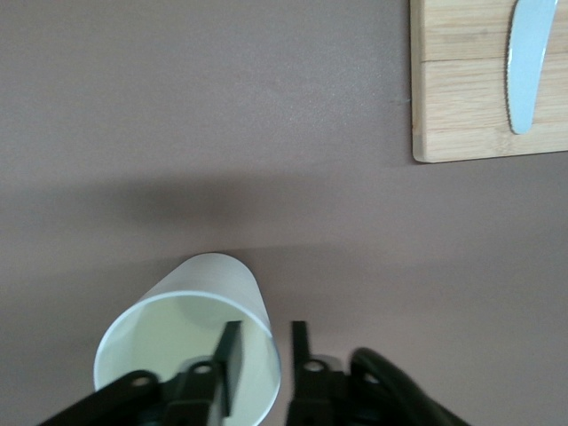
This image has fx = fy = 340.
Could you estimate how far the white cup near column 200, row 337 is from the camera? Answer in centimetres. ~21.3cm
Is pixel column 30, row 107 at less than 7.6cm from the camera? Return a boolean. false
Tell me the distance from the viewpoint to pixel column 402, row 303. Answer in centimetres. ~23.1cm
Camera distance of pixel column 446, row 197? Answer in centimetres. ~21.8cm
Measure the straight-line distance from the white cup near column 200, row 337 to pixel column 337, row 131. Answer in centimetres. ~15.2cm
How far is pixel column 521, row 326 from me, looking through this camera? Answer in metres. ~0.242m
